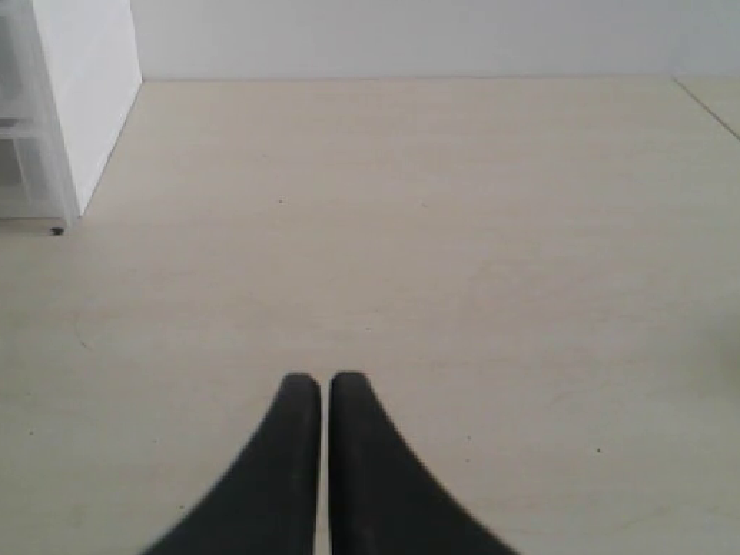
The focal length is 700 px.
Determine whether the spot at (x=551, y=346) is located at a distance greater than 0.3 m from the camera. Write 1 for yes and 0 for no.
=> 1
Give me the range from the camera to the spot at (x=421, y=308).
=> Around 0.415 m.
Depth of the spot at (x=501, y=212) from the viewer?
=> 0.499 m or so.
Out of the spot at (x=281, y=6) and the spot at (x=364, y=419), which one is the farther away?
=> The farther one is the spot at (x=281, y=6).
